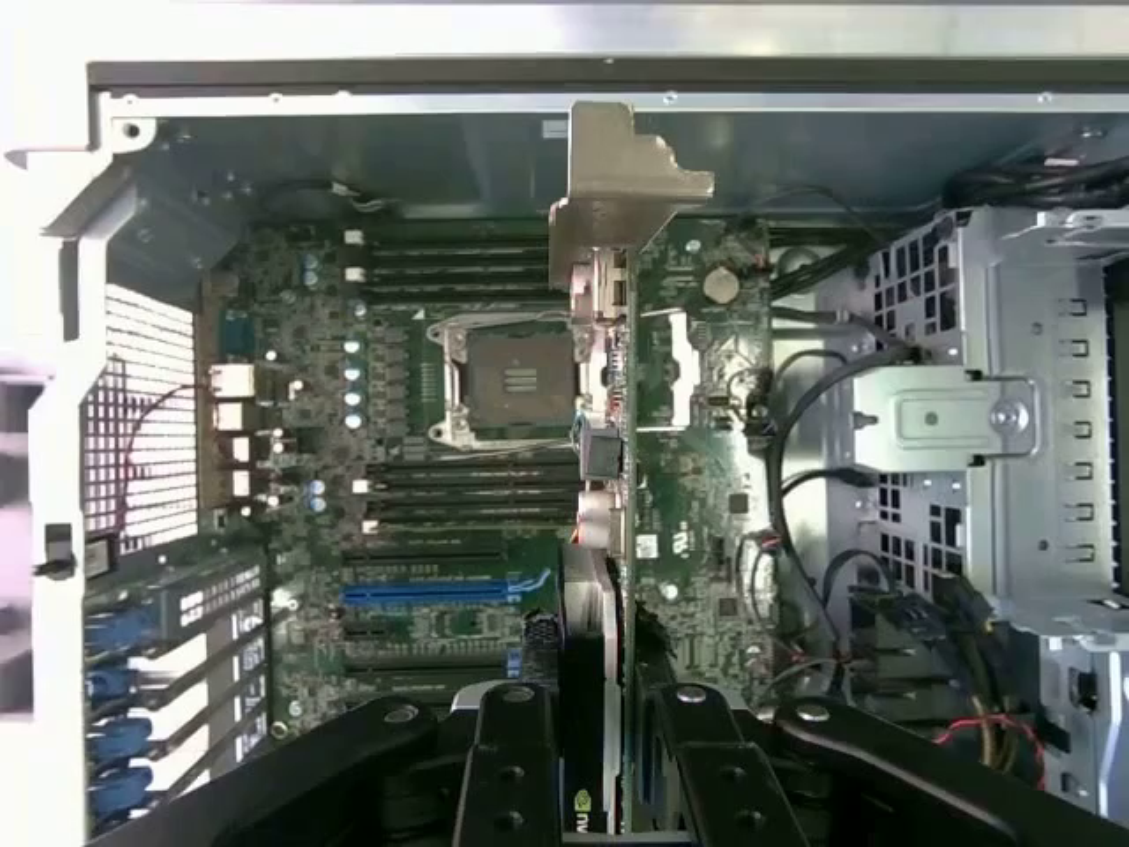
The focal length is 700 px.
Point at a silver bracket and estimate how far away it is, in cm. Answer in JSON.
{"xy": [923, 419], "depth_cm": 31.4}
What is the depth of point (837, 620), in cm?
38.3
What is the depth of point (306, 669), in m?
0.384
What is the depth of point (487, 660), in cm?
38.6
